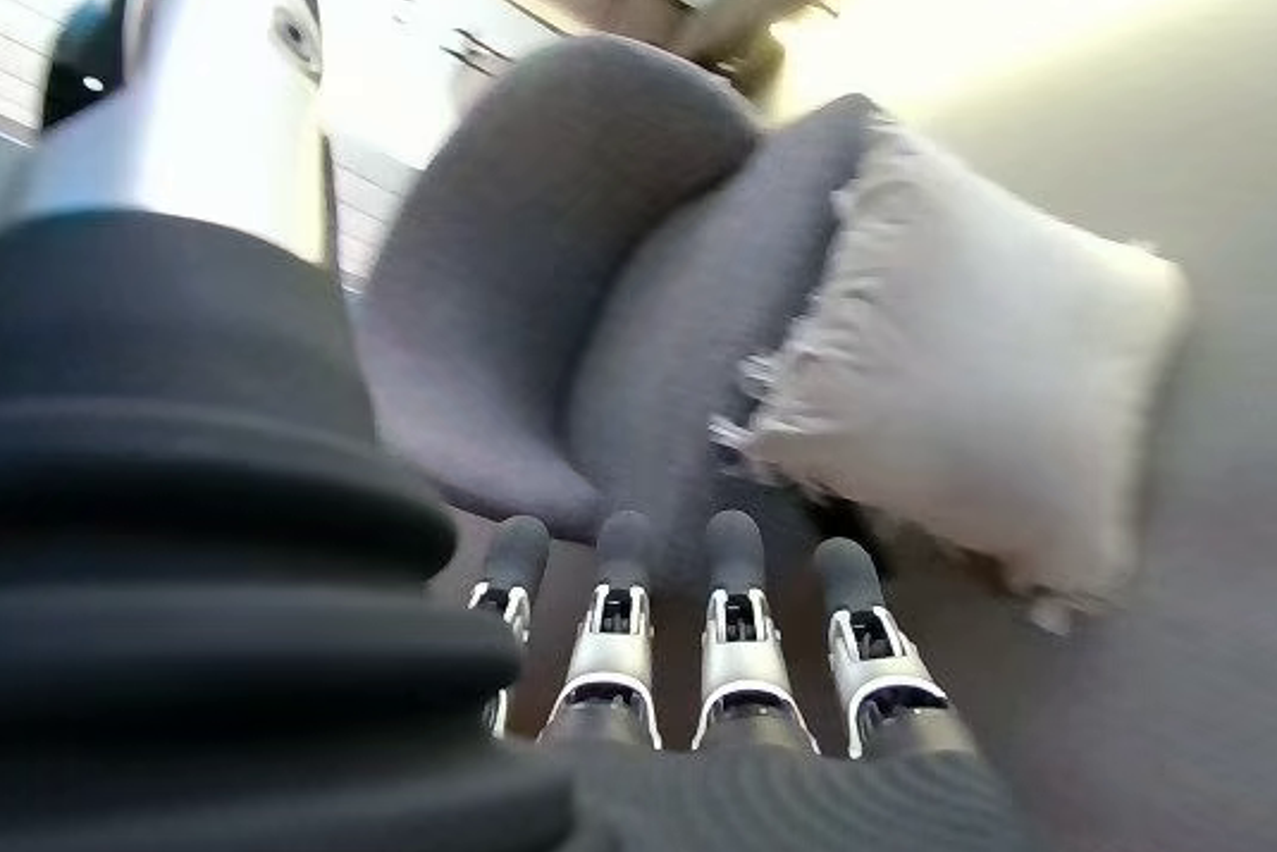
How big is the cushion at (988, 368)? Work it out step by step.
True span ≈ 33.2 cm
Endpoints: (917, 521), (1058, 221)
Apparent span = √((1058 − 917)² + (521 − 221)²) = 331 px
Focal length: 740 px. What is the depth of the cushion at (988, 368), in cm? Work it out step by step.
Distance from the camera = focal length × true span / apparent span = 740 × 33.2 / 331 = 74.2 cm
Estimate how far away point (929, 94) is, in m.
1.388
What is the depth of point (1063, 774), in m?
0.712
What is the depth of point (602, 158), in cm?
114.5
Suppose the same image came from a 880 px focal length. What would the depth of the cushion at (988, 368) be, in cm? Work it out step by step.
Distance from the camera = focal length × true span / apparent span = 880 × 33.2 / 331 = 88.3 cm
